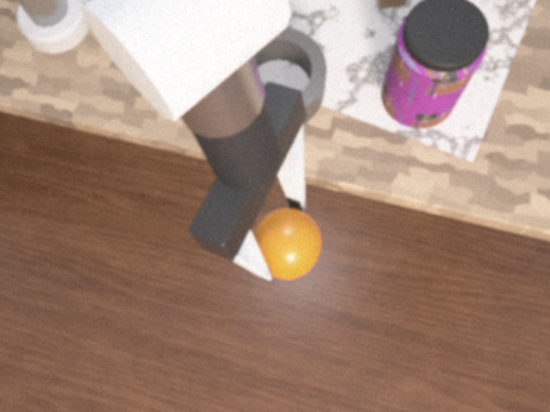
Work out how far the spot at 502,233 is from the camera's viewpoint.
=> approximately 53.2 inches
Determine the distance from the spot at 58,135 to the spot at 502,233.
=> approximately 38.8 inches
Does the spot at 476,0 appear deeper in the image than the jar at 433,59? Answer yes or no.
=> yes
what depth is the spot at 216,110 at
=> approximately 12.7 inches
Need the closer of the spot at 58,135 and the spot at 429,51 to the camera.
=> the spot at 429,51
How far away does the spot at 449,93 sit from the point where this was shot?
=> approximately 25.5 inches
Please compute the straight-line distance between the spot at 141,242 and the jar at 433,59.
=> approximately 35.5 inches
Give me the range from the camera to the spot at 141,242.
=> approximately 53.6 inches
